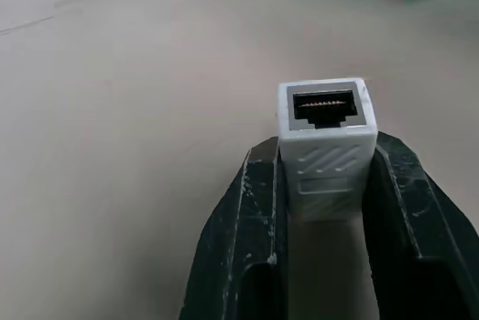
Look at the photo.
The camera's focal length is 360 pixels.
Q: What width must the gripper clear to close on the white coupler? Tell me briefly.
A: Close to 20 millimetres.
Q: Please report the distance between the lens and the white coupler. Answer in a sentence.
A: I'd estimate 76 millimetres.
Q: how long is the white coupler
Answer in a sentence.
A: It's about 34 millimetres long.
